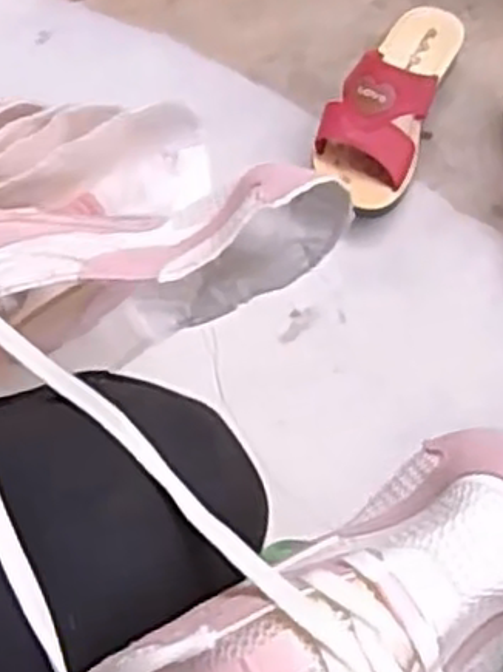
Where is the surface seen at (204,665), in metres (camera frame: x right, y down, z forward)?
(-0.017, 0.113, 0.353)

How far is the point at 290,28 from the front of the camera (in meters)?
0.959

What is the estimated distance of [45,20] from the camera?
955 mm

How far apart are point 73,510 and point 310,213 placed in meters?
0.203

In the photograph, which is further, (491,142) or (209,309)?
(491,142)

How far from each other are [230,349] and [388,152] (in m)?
0.209

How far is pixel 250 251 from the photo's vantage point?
1.690 ft

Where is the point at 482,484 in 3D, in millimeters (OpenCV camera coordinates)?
(85, 54, 376)

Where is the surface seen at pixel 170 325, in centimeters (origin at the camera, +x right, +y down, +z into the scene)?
(-4.7, -0.7, 57.9)

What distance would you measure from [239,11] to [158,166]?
1.486ft

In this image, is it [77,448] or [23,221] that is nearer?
[77,448]

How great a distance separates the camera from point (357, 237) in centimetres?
84.3

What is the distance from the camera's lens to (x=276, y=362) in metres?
0.797

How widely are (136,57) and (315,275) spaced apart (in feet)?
0.962

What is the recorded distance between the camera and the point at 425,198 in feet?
2.784

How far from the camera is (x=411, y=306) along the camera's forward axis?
816mm

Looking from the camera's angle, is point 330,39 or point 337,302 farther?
point 330,39

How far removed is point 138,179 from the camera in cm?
57.6

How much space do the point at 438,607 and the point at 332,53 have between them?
2.276 feet

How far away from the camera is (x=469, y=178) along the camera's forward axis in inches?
33.77

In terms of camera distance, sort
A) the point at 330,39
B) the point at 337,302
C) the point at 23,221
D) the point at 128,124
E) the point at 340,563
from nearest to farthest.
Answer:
1. the point at 340,563
2. the point at 23,221
3. the point at 128,124
4. the point at 337,302
5. the point at 330,39

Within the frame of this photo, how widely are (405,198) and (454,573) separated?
0.529 m

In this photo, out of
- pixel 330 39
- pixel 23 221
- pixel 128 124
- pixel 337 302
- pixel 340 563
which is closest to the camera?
pixel 340 563
